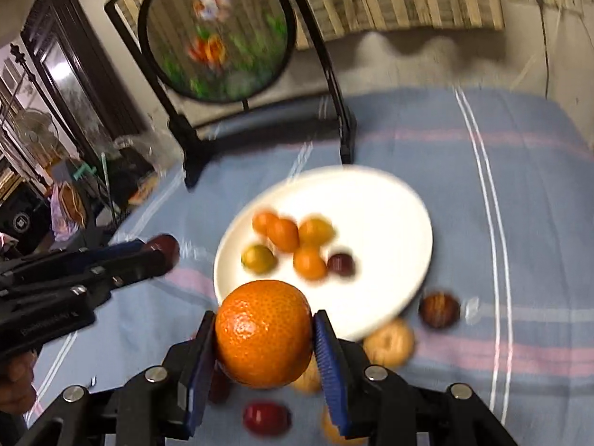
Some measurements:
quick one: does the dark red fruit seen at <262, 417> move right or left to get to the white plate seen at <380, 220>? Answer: Right.
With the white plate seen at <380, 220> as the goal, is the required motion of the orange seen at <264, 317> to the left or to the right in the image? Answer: Right.
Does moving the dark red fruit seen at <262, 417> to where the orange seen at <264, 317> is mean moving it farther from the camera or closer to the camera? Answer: Closer.
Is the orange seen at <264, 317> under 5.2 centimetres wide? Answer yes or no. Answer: Yes.
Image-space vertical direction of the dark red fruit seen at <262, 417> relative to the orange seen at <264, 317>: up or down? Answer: Down.
